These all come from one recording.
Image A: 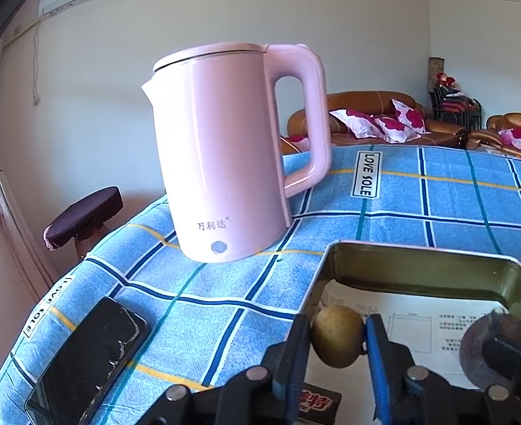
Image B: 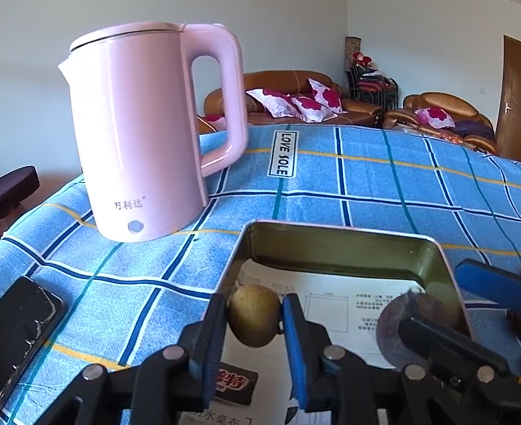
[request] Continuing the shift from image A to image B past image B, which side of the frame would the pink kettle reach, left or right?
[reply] Left.
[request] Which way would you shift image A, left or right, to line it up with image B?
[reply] Left.
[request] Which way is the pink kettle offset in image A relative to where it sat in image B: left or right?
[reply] Right.
